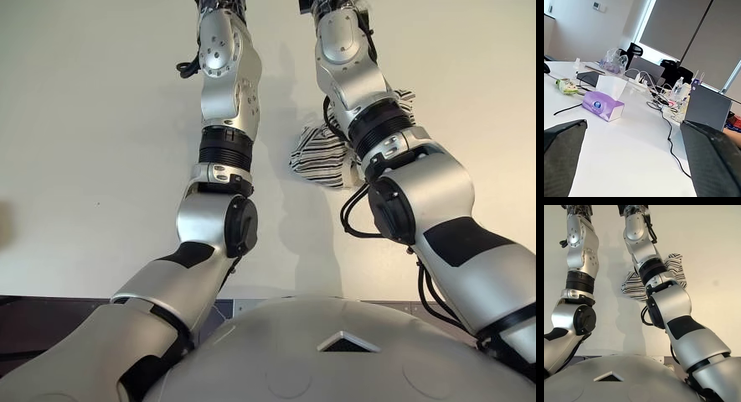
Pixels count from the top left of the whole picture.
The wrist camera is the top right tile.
Estimate the distance between the camera and the surface at (x=550, y=194). Use cm. A rough figure will do.
About 6 cm.
What depth does the camera see the tissue at (x=611, y=85) at? Use cm. A rough figure will do.
About 59 cm.
For this image, is the camera closer to the surface at (x=558, y=163) or not, when compared with the surface at (x=688, y=153)?
Yes.
Distance from camera: which is greater, the surface at (x=580, y=89) or the surface at (x=660, y=112)?
The surface at (x=660, y=112).
How far into the scene is the surface at (x=716, y=148), counting from the camera? Use cm. A rough figure will do.
About 6 cm.
Please report the distance between the lens and the surface at (x=648, y=100). Use cm. A rough figure will do.
About 111 cm.
Give the 3D distance separating the surface at (x=580, y=89) and the tissue at (x=611, y=85). Use cm. A rough figure will do.
About 20 cm.
